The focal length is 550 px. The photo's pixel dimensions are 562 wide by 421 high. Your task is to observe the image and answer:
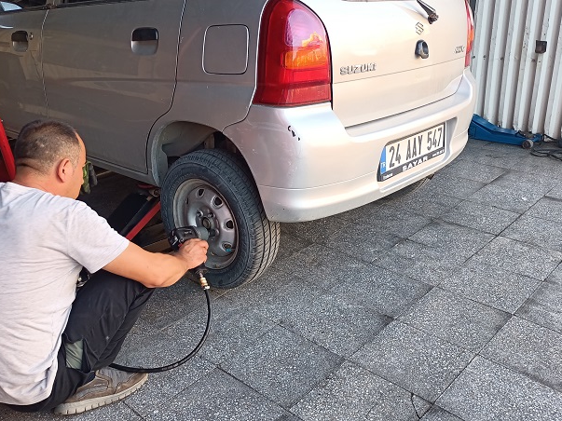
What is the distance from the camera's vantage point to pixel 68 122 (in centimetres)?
308

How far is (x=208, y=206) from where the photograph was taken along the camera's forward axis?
2.55 meters

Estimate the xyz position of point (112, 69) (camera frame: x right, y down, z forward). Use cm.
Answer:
(-84, -70, 268)

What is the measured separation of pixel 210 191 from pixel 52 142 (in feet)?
3.24

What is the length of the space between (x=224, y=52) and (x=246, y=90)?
197 mm

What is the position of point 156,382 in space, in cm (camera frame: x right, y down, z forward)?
(-48, 65, 206)

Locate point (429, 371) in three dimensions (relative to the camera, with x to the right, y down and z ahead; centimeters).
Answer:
(56, 60, 209)

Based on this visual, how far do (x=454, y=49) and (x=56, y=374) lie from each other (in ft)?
7.84

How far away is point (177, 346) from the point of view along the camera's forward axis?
89.0 inches

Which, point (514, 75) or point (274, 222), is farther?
point (514, 75)

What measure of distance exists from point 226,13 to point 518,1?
3441mm

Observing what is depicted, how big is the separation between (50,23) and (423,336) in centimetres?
255

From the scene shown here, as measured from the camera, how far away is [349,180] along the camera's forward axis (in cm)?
231

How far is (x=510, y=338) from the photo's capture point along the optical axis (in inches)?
89.3

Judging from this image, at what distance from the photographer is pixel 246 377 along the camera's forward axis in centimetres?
207

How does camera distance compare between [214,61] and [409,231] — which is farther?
[409,231]

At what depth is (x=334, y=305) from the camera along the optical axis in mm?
2523

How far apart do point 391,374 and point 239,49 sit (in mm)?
1383

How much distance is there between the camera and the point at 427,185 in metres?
3.97

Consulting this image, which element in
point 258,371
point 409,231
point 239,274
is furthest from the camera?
point 409,231

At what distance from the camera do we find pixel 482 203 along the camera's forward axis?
3.63 metres

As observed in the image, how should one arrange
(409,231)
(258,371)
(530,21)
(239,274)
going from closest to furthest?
(258,371), (239,274), (409,231), (530,21)

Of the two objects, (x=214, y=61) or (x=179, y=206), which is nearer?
(x=214, y=61)
